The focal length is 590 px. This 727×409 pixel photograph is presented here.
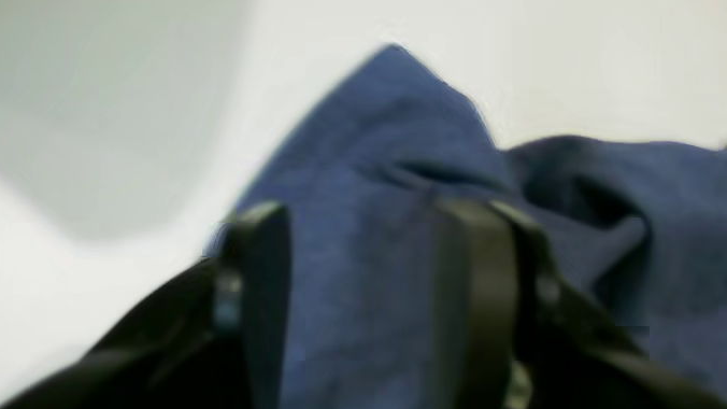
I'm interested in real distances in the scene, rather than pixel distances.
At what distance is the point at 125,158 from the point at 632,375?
8.77 inches

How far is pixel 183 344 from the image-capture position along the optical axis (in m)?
0.081

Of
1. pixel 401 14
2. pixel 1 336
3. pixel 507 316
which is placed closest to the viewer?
pixel 507 316

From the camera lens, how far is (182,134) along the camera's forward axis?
256 mm

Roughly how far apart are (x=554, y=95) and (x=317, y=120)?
12.9cm

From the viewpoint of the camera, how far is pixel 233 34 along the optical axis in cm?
27.8

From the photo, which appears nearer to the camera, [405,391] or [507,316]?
[507,316]

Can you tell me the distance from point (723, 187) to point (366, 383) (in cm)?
22.2

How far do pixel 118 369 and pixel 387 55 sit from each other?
0.243 meters

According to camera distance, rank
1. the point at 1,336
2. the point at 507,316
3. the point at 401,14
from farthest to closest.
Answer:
the point at 401,14
the point at 1,336
the point at 507,316

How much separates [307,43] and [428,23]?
65 mm

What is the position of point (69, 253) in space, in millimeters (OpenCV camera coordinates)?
(-113, 20, 229)

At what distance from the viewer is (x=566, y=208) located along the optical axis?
28.9 centimetres

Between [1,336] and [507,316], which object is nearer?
[507,316]

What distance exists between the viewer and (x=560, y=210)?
0.944 feet

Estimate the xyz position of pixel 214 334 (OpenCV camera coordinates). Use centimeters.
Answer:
(-2.1, 1.9, 8.4)

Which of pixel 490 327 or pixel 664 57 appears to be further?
pixel 664 57

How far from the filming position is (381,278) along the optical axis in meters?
0.250

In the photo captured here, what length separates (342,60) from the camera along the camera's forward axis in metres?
0.288

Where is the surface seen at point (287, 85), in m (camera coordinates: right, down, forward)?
(-0.034, -0.053, 0.276)

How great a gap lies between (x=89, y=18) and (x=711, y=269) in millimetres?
316

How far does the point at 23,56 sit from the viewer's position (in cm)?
25.1

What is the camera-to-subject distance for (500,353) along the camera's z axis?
8.6cm
